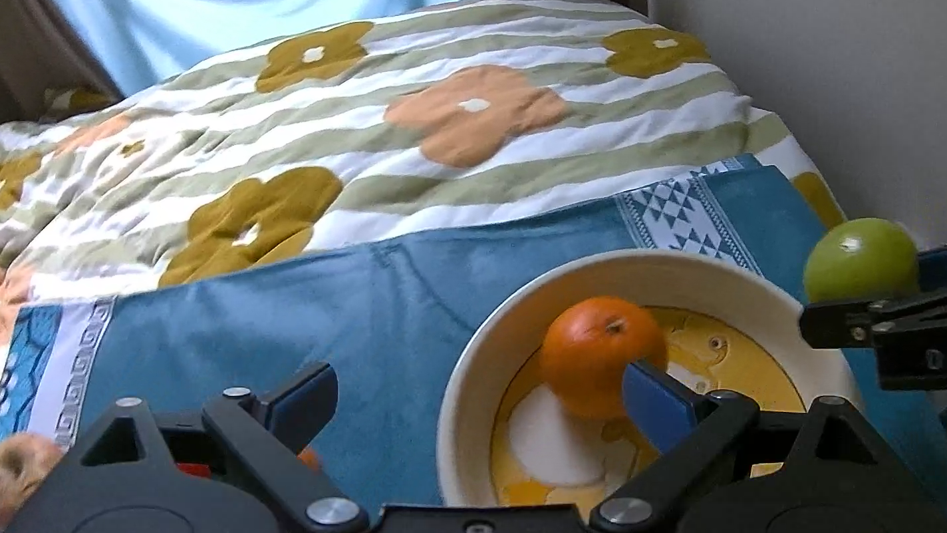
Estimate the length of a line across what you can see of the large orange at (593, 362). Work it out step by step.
Physical span ≈ 5.4 cm
Edges: (561, 400), (640, 308)
Span in pixels = √((640 - 561)² + (400 - 308)²) = 121 px
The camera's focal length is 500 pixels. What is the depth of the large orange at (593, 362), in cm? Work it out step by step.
Depth = focal length × physical span / span in pixels = 500 × 5.4 / 121 = 22.3 cm
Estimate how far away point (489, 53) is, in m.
0.907
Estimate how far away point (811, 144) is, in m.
0.803
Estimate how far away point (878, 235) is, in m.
0.153
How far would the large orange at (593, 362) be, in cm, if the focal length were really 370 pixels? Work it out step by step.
Depth = focal length × physical span / span in pixels = 370 × 5.4 / 121 = 16.5 cm
